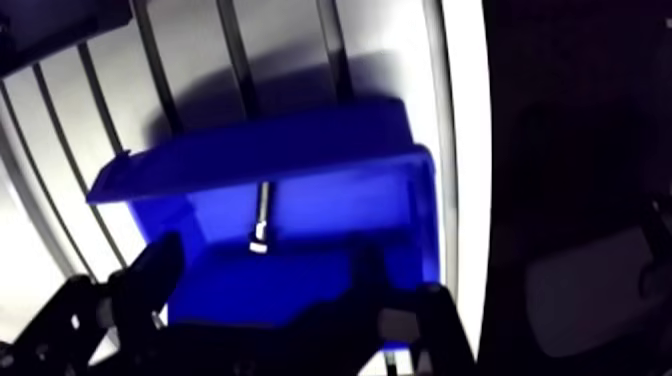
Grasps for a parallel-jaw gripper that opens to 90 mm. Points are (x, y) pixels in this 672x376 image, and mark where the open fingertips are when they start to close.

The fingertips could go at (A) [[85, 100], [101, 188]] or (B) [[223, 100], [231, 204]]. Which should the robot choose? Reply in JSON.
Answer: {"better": "B", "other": "off_balance"}

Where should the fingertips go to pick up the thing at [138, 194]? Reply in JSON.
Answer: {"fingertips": [[247, 187], [251, 115]]}

